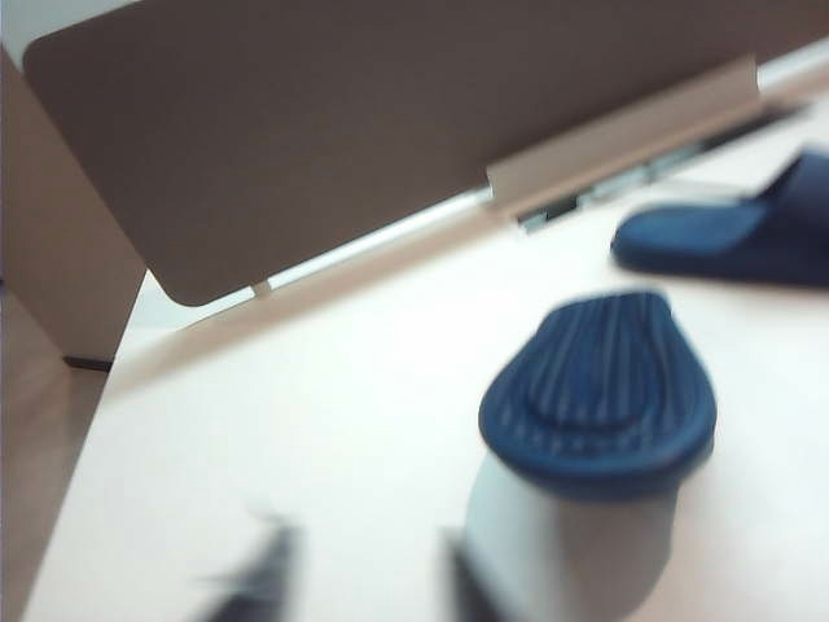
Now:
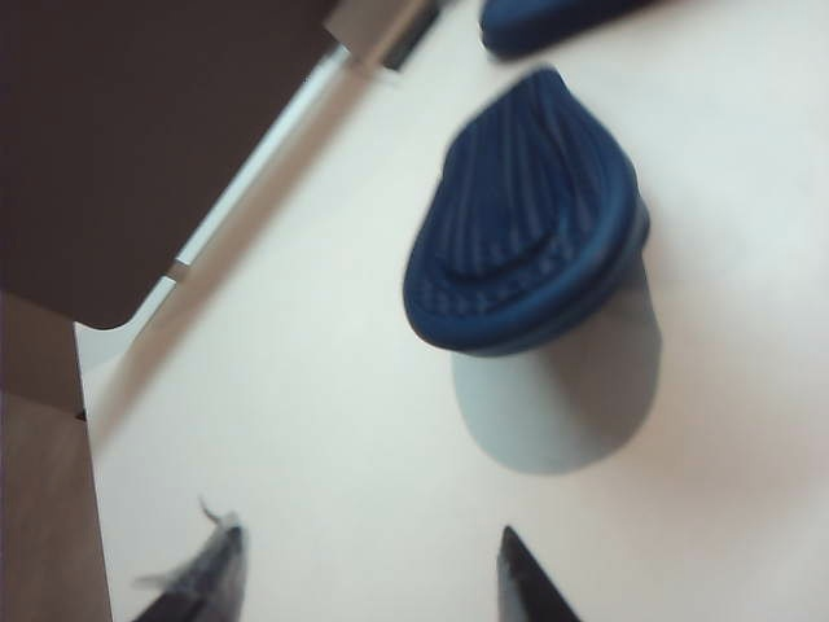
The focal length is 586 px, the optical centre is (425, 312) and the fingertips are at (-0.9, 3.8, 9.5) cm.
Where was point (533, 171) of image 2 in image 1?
[631, 365]
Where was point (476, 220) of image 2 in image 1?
[566, 379]
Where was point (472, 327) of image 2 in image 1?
[538, 458]
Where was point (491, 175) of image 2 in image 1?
[592, 352]
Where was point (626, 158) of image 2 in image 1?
[715, 394]
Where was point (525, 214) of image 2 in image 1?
[616, 394]
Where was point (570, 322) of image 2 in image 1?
[620, 497]
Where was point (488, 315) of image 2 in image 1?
[558, 456]
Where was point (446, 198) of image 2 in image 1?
[539, 350]
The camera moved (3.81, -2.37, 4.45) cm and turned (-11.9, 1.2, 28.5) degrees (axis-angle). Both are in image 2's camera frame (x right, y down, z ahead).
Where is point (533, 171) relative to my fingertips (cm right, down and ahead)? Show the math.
Same point in image 1: (631, 365)
Lens distortion: small
With the camera's turn undone = (631, 365) rotated by (11.9, -1.2, -28.5) degrees = (592, 144)
Parallax in x = 592 - 533 = 59 px
Pixels from centre = 592 - 425 = 167 px
Depth = (focal length · move right - pixels from centre · move ahead) / parallax = (586 · 3.81 - 167 · 4.45) / 59 = (2232.66 - 743.15) / 59 = 1489.51 / 59 = 25.2 cm
Right of the camera = (x - centre x) · depth / focal length = (533 - 425) · 25.2 / 586 = 4.6 cm
Down from the camera = (y - centre y) · depth / focal length = (171 - 312) · 25.2 / 586 = -6.1 cm
Offset = (right, down, depth) - fingertips = (4.6, -6.1, 25.2) - (-0.9, 3.8, 9.5) = (5.5, -9.9, 15.7) cm
Is that point where the fingertips would close? no
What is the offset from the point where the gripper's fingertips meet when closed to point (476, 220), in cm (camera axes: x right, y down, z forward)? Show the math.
Same point in image 1: (566, 379)
Lens distortion: small
With the camera's turn undone = (566, 379) rotated by (11.9, -1.2, -28.5) degrees = (540, 189)
Parallax in x = 540 - 476 = 64 px
Pixels from centre = 540 - 425 = 115 px
Depth = (focal length · move right - pixels from centre · move ahead) / parallax = (586 · 3.81 - 115 · 4.45) / 64 = (2232.66 - 511.75) / 64 = 1720.91 / 64 = 26.9 cm
Right of the camera = (x - centre x) · depth / focal length = (476 - 425) · 26.9 / 586 = 2.3 cm
Down from the camera = (y - centre y) · depth / focal length = (220 - 312) · 26.9 / 586 = -4.2 cm
Offset = (right, down, depth) - fingertips = (2.3, -4.2, 26.9) - (-0.9, 3.8, 9.5) = (3.2, -8.0, 17.4) cm
Is that point where the fingertips would close? no
